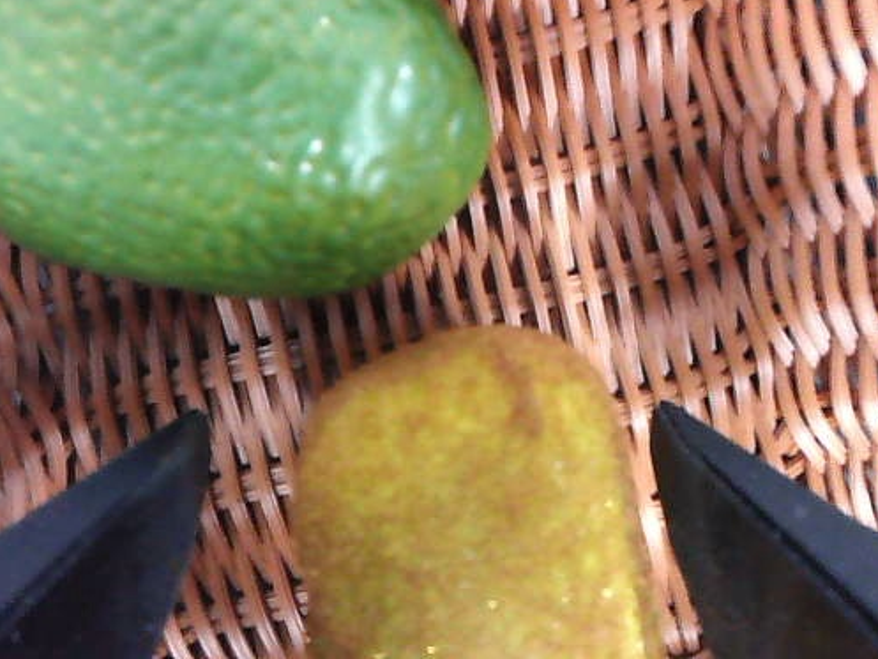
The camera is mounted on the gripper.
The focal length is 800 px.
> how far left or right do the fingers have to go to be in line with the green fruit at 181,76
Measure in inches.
1.2 in left
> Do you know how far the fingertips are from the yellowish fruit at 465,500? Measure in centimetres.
approx. 2.1 cm
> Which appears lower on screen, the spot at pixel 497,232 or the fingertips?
the fingertips
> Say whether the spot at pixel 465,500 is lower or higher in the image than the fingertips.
lower
